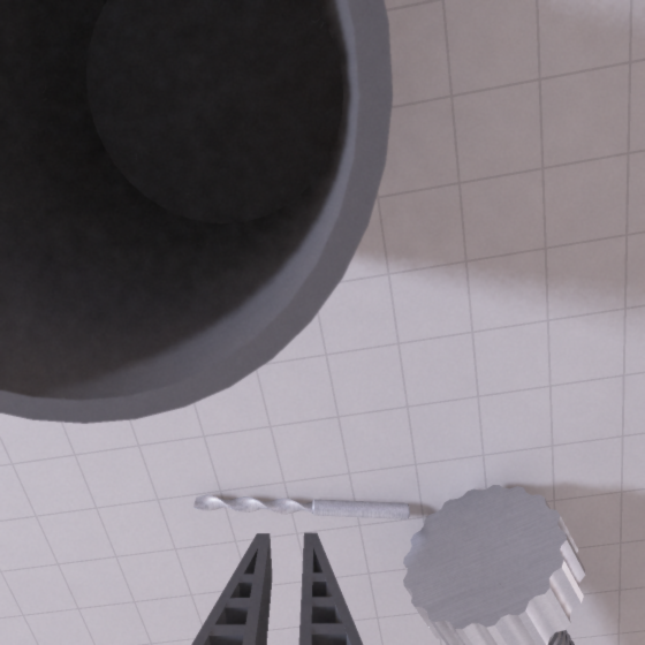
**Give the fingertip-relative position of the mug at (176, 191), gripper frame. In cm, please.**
2.8 to the left; 9.1 up; 2.8 forward

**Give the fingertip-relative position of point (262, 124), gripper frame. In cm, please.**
0.5 to the left; 10.7 up; 2.8 forward

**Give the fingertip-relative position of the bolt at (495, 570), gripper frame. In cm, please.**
5.5 to the right; 0.3 down; 0.2 back

